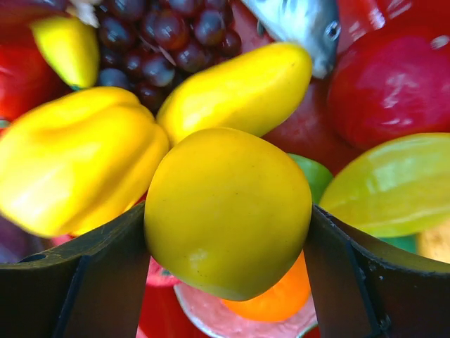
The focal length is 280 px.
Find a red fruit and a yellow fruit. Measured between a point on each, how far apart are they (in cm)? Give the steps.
Red fruit: pixel (389, 93), depth ≈ 15.0 cm
Yellow fruit: pixel (228, 203), depth ≈ 10.2 cm
Offset in the image plane ≈ 10.3 cm
Depth offset = 15.0 - 10.2 = 4.8 cm
Total distance = √(offset in the image plane² + depth offset²) = √(10.3² + 4.8²) = 11.4 cm
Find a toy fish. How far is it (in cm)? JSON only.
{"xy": [305, 22], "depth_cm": 17.1}
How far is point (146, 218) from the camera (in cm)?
11.2
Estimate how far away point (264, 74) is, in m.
0.17
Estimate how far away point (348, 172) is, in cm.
17.0
